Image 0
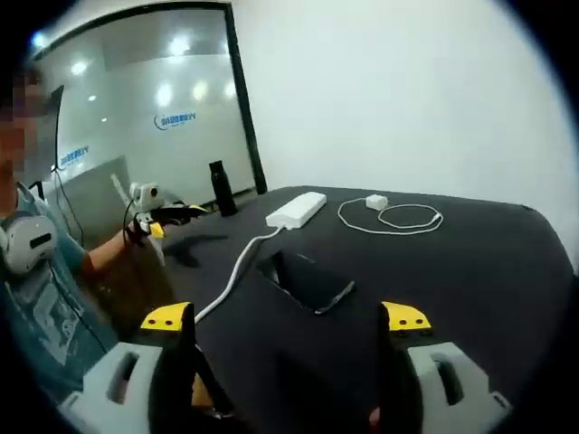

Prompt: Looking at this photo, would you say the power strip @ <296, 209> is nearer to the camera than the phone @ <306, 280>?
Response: no

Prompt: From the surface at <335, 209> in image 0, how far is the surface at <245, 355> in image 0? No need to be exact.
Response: In the real scene, the surface at <335, 209> in image 0 and the surface at <245, 355> in image 0 are separated by 18 inches, point to point.

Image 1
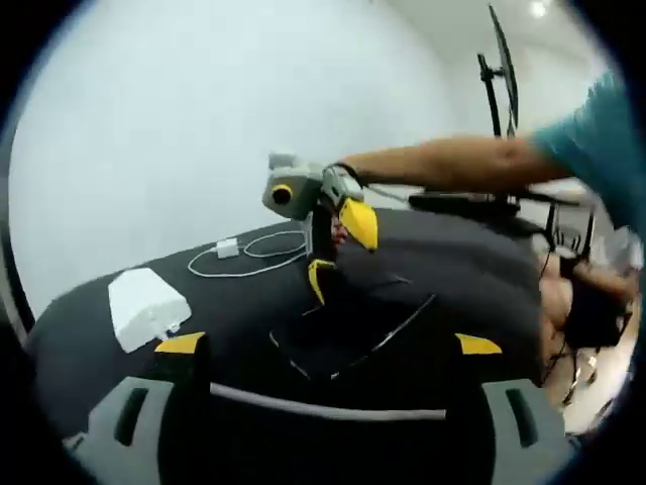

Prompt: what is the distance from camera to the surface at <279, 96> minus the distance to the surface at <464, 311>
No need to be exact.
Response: Seen from the camera, the surface at <279, 96> lies further off than the surface at <464, 311> by about 16 inches.

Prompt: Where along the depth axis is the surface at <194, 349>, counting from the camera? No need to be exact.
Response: The range from the camera to the surface at <194, 349> is 3 inches.

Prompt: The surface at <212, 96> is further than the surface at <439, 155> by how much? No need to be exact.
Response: From the camera, the surface at <212, 96> is more distant than the surface at <439, 155> by 8 inches.

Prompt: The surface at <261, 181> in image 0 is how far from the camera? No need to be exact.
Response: The surface at <261, 181> in image 0 has a depth from the camera of 47 inches.

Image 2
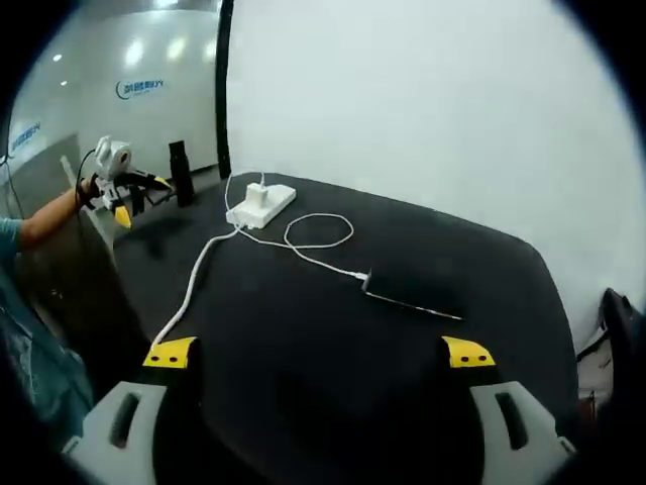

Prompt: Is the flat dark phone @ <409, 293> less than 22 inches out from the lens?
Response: yes

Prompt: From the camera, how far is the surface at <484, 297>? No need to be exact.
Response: Measured from the camera, the surface at <484, 297> is 11 inches away.

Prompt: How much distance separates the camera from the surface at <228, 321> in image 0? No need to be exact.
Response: The estimated depth of the surface at <228, 321> in image 0 from the camera is 8 inches.

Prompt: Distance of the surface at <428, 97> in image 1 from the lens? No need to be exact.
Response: The surface at <428, 97> in image 1 lies at roughly 48 inches from the camera.

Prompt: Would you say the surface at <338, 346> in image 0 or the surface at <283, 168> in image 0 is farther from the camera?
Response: Looking at the surface at <338, 346> in image 0 and the surface at <283, 168> in image 0, the one further back is the surface at <283, 168> in image 0.

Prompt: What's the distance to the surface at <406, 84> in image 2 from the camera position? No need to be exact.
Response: The distance from the camera to the surface at <406, 84> in image 2 is 18 inches.

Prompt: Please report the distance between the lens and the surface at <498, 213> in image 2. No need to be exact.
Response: Looking through the camera, the surface at <498, 213> in image 2 is about 18 inches away.

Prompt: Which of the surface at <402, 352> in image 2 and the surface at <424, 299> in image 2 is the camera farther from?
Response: Ranking the surface at <402, 352> in image 2 and the surface at <424, 299> in image 2 by depth, the farther comes out as the surface at <424, 299> in image 2.

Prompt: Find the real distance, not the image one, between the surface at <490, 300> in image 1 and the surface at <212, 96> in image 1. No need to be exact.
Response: The surface at <212, 96> in image 1 lies at a distance from the surface at <490, 300> in image 1 of about 30 inches.

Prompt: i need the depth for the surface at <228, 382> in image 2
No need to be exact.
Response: The estimated depth of the surface at <228, 382> in image 2 from the camera is 7 inches.

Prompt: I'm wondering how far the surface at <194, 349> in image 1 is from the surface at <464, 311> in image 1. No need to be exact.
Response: The distance from the surface at <464, 311> in image 1 to the surface at <194, 349> in image 1 is 9 inches.

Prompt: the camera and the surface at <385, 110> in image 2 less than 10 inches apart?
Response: no

